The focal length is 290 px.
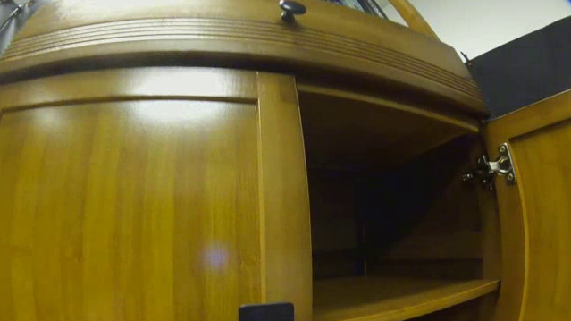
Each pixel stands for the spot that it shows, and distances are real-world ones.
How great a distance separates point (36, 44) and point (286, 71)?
0.720ft

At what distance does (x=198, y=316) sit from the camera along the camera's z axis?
0.127 m

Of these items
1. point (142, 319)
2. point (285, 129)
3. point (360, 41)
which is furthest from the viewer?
point (360, 41)

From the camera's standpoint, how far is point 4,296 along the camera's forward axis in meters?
0.087

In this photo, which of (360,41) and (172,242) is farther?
(360,41)

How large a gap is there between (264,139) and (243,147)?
1.4 cm

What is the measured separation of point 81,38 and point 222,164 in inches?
6.81

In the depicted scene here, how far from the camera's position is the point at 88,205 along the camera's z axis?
0.130 m

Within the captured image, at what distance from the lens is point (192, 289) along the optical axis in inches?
5.20

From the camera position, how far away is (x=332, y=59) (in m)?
0.233

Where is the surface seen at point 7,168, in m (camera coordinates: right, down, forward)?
(-0.172, -0.007, 0.117)

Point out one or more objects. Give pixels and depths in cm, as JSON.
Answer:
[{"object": "small knob", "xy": [292, 7], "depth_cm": 23.1}, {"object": "inner shelf", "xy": [401, 298], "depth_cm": 25.2}]

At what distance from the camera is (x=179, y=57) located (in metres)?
0.191

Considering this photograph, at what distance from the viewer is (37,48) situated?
15.5 cm

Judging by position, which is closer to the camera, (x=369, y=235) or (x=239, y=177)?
(x=239, y=177)

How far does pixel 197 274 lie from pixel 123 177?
0.249 feet

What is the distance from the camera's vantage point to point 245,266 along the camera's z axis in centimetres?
14.6

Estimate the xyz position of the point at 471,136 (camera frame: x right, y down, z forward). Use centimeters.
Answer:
(25.3, -5.2, 33.0)
